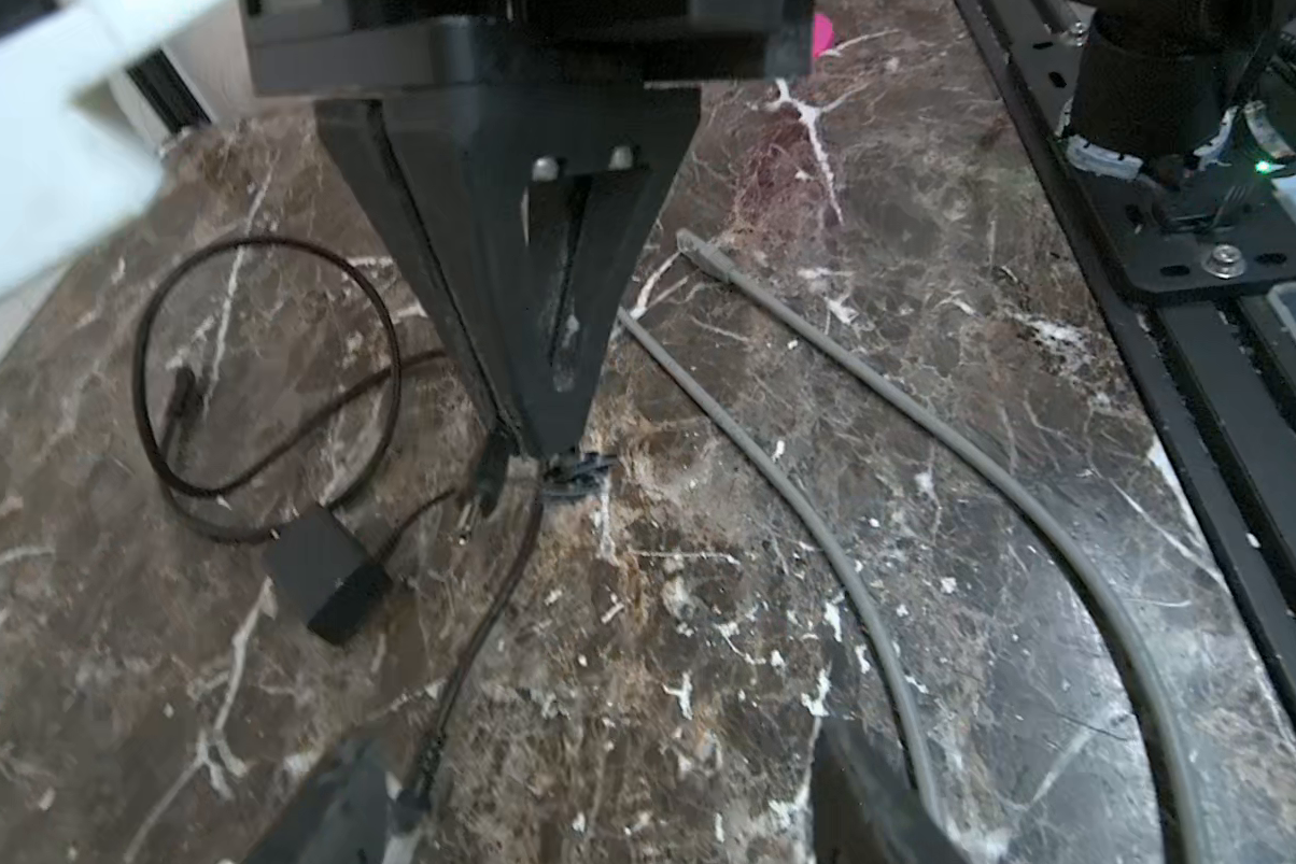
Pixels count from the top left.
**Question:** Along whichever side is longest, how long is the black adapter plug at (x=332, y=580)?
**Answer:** 5.8 centimeters

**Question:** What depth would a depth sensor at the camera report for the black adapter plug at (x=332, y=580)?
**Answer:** 31.1 centimeters

